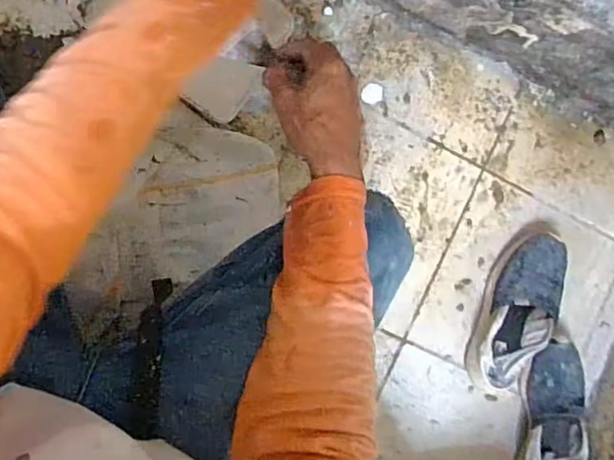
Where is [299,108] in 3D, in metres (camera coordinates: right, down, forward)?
(-0.008, -0.111, 0.482)

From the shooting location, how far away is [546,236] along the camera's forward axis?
87.0 cm

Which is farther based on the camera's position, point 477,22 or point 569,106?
point 569,106

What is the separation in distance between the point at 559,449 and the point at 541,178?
0.433 metres

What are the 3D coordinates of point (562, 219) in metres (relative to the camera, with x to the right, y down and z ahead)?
(0.416, -0.020, 0.927)

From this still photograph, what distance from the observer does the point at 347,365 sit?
43.6 centimetres

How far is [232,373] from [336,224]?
0.163m

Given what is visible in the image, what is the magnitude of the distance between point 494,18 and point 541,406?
1.975 ft

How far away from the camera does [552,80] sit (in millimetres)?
863

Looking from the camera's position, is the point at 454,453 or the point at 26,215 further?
the point at 454,453

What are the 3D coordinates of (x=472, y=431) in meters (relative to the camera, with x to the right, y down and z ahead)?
(0.265, 0.326, 0.912)

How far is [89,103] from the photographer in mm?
301

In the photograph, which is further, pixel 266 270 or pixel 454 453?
pixel 454 453

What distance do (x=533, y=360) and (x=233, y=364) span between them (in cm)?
58.9

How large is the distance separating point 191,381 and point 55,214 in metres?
0.229

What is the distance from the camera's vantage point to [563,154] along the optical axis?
0.913 meters

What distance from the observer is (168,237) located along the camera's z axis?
0.750m

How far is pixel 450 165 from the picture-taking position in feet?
2.840

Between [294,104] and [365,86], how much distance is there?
14.48 inches

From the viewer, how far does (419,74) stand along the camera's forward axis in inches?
33.07

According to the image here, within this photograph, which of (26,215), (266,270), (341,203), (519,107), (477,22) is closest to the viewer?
(26,215)

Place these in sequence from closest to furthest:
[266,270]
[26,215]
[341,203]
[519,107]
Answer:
[26,215] → [341,203] → [266,270] → [519,107]

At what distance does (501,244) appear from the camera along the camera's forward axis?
34.86 inches
